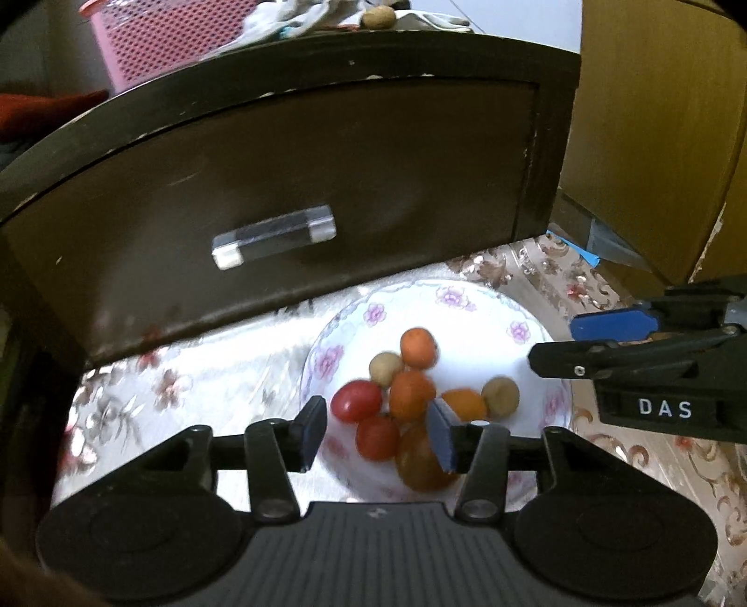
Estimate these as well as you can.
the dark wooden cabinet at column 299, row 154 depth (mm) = 210
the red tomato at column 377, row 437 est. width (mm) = 27
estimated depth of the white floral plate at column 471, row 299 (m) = 0.27
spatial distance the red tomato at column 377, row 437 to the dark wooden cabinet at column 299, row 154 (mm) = 189
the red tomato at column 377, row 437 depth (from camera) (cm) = 20
